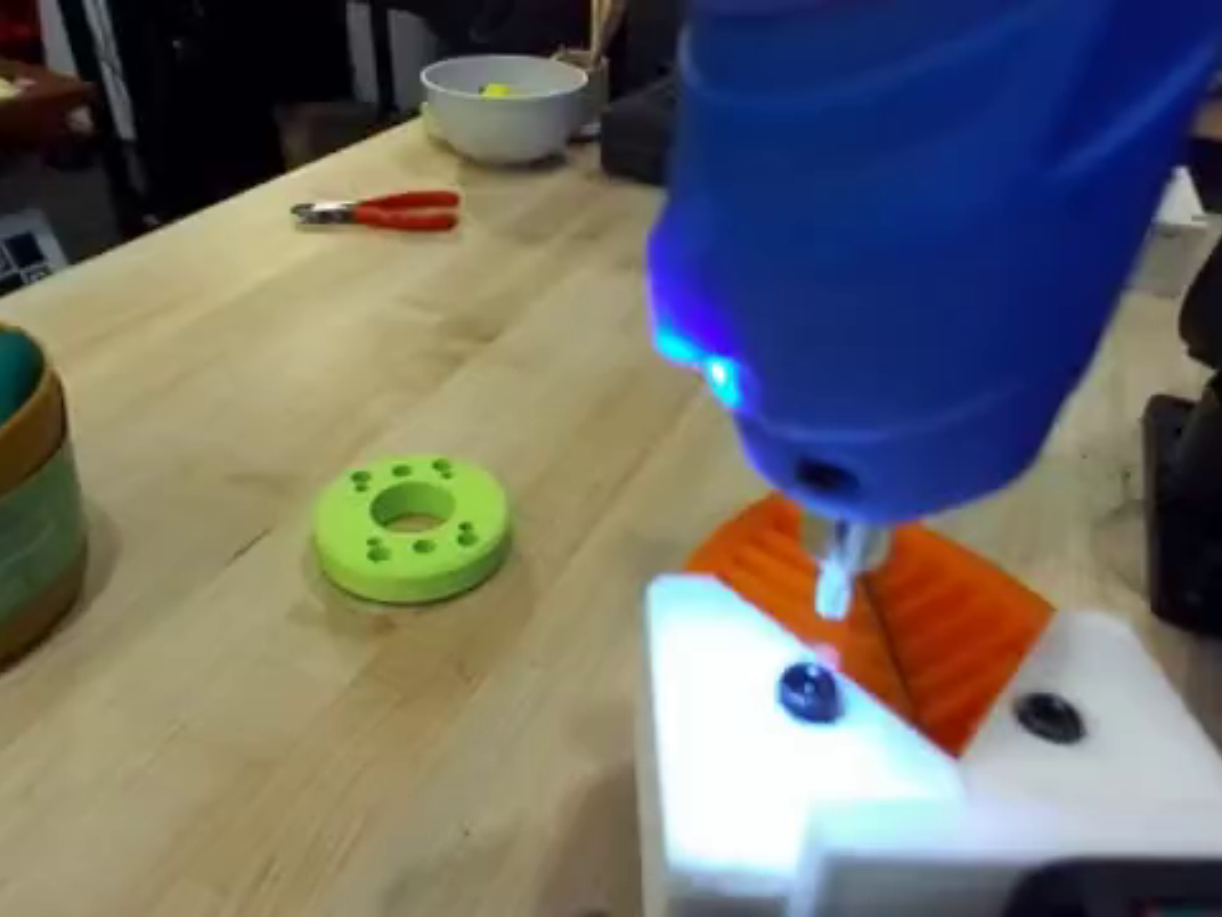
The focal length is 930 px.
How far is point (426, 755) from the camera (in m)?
0.339
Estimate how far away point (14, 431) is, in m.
0.327
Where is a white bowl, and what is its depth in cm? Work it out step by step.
Position in the image: (512, 128)
Endpoints: (431, 110), (581, 110)
Size in pixels = 581 - 431 = 150 px
Real size ≈ 13.5 cm
Depth = focal length · real size / size in pixels = 930 · 13.5 / 150 = 83.7 cm
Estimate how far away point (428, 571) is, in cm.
39.0
